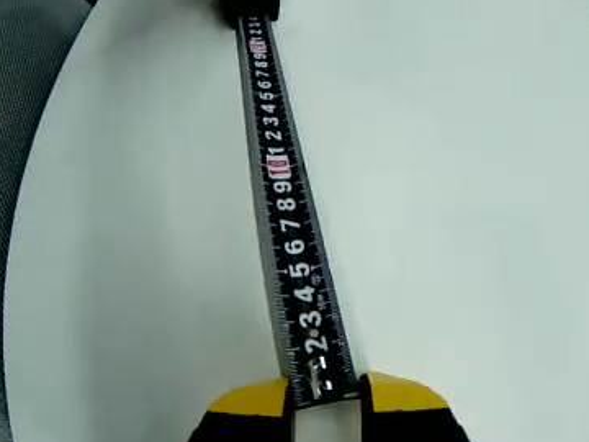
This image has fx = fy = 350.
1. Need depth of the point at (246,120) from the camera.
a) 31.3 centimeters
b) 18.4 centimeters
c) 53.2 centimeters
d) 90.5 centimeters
b)
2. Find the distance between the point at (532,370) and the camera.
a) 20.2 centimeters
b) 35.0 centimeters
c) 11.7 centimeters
c)
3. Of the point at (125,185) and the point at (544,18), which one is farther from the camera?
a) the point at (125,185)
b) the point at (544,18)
b)
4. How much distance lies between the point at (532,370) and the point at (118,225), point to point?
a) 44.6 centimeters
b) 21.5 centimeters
b)
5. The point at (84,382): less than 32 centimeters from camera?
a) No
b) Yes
b)
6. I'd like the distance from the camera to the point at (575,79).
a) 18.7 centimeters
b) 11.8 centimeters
a)
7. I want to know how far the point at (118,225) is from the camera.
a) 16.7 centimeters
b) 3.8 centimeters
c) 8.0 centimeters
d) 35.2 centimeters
a)
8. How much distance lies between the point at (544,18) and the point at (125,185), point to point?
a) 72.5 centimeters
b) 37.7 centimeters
b)
